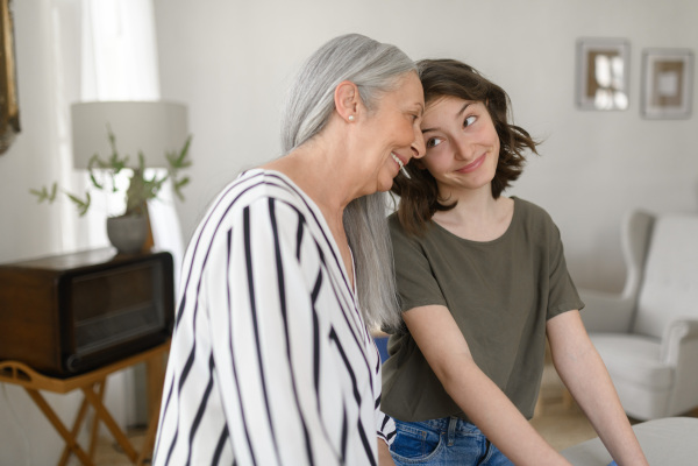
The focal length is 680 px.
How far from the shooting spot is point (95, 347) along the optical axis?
229 cm

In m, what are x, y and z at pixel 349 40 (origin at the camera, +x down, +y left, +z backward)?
(-0.30, 0.00, -1.04)

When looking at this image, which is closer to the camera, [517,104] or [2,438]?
[2,438]

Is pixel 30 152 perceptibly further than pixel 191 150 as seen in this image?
No

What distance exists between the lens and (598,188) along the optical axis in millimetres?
4578

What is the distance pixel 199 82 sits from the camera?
3.96m

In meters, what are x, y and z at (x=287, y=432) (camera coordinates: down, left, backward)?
(0.22, 0.07, -0.75)

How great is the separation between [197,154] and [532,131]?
2.18m

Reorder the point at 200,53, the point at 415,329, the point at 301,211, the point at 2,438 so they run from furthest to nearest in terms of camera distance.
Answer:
1. the point at 200,53
2. the point at 2,438
3. the point at 415,329
4. the point at 301,211

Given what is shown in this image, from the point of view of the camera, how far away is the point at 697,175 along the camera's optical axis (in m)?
4.67

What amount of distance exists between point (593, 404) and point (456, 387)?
0.33 meters

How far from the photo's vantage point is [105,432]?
338cm

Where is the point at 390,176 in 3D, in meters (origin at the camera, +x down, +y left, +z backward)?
(-0.09, -0.07, -1.10)

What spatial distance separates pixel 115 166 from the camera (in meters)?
2.44

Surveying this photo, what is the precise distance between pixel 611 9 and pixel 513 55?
73 centimetres

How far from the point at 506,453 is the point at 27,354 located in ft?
5.61

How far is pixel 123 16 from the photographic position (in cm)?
335

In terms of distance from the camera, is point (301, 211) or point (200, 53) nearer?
point (301, 211)

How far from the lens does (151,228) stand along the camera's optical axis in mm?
3254

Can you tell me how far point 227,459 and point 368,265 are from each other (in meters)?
0.50

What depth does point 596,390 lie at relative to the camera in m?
1.31

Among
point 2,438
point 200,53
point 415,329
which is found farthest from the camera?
point 200,53

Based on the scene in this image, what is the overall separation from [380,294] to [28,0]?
7.32ft
